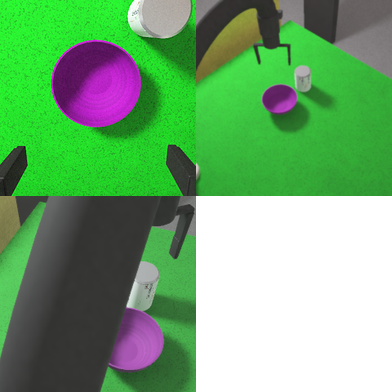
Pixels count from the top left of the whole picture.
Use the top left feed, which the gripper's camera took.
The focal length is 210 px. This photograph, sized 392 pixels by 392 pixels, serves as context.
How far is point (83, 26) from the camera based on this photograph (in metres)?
0.388

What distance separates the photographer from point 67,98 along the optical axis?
1.317 feet

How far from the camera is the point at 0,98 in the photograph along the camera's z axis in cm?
43.0

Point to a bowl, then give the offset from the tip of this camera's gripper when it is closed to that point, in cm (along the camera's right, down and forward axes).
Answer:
(96, 83), offset (-0.3, -7.2, 26.0)

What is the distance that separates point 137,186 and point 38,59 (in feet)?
1.212

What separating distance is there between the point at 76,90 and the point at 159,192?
12.75 inches

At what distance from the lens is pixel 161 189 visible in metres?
0.502

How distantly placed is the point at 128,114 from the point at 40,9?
0.882 feet

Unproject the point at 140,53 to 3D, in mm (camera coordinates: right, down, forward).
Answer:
(82, -87, 404)

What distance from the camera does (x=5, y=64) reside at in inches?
16.09

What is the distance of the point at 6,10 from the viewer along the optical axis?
0.379 metres

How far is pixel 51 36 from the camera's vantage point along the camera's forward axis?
393 mm

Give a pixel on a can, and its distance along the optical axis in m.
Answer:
(159, 17), 0.281 m

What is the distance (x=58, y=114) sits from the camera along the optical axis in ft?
1.447

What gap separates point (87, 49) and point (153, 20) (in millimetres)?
134

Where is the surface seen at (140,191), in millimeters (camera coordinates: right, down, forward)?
(104, 229, 504)
